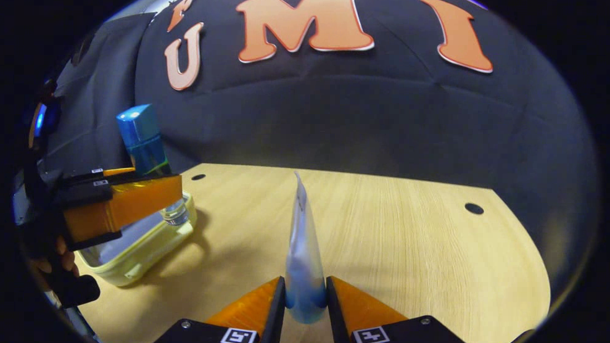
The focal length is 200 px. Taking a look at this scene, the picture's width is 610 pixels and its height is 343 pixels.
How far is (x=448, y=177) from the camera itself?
1.488 feet

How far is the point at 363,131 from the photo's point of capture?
48.4 cm

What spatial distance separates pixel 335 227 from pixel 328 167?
0.270 meters

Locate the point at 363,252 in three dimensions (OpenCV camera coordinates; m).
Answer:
(0.095, 0.145, 0.284)

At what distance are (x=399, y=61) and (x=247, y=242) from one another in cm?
53.8

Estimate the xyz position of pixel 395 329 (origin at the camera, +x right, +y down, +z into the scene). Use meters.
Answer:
(0.040, 0.076, 0.052)

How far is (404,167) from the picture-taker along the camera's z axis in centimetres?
49.7

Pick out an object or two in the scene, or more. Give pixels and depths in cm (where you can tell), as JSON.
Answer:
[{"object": "tube", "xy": [303, 256]}, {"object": "open suitcase", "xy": [143, 247], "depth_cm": 21.9}]

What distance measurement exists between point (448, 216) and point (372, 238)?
193mm

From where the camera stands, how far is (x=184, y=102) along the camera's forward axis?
0.623m

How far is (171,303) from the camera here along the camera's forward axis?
0.592 ft

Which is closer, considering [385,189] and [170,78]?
[385,189]

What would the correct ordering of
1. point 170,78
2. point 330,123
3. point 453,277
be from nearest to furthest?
1. point 453,277
2. point 330,123
3. point 170,78

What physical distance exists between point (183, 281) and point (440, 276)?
0.406 metres

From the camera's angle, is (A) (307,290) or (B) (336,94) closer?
(A) (307,290)

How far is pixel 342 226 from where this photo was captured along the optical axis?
35.5cm

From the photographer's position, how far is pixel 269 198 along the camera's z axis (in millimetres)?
474

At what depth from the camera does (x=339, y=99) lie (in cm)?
45.8
